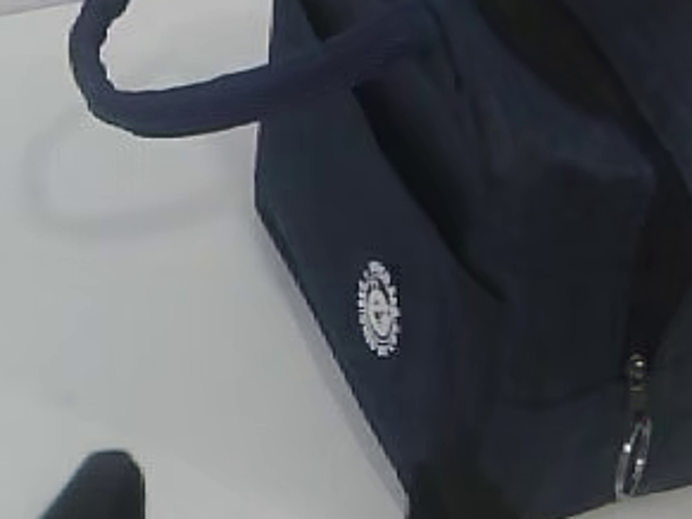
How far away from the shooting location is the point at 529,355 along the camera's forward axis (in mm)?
369

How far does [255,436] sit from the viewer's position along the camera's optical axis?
0.47 metres

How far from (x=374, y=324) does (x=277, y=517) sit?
8.3cm

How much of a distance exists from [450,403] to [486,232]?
7.5 cm

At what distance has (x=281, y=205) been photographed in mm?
519

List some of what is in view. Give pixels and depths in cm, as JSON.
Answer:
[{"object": "lunch bag", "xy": [536, 170], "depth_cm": 33.5}]

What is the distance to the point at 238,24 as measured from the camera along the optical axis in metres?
0.68

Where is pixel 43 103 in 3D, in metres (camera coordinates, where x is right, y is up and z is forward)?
(-0.165, 0.085, 0.626)

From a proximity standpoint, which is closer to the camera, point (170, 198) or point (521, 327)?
point (521, 327)

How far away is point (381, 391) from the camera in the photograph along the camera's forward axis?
0.45 m

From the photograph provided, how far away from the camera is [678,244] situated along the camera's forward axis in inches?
13.96

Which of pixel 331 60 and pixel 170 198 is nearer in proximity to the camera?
pixel 331 60

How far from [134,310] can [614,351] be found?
23.0 centimetres

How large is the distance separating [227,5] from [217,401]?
29.4 centimetres

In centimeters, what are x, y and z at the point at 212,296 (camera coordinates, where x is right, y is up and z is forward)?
(-6.0, -1.7, 52.8)

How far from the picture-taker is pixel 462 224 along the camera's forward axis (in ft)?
1.17

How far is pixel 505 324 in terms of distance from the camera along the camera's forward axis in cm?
36.3
